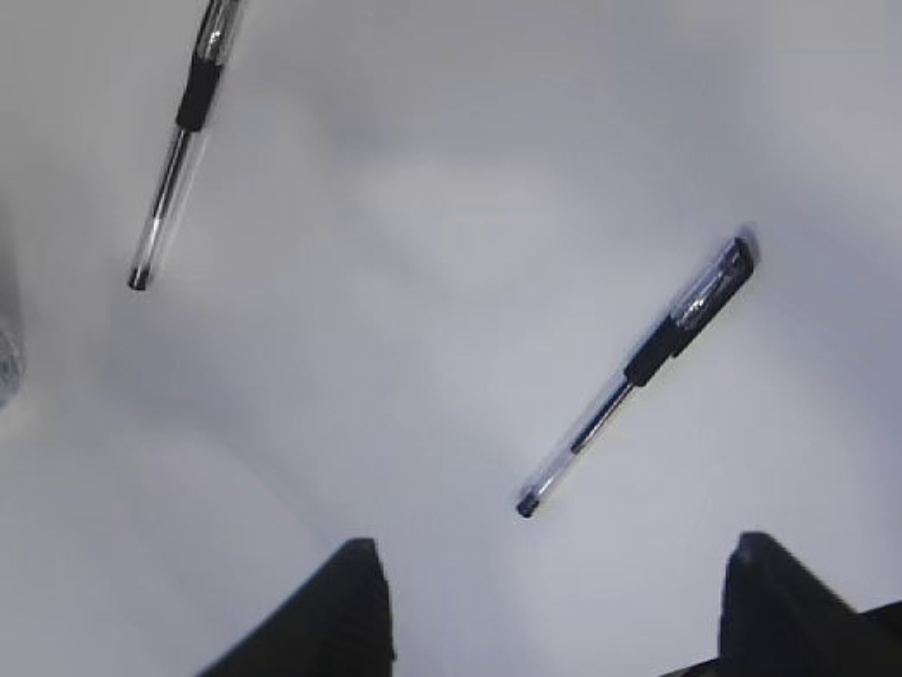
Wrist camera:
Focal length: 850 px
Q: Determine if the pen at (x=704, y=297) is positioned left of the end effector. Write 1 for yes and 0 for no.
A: 0
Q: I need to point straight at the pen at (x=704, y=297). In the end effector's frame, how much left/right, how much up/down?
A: Move 5.9 centimetres right and 2.6 centimetres down.
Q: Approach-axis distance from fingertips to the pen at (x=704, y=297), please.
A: I'd say 18.9 centimetres.
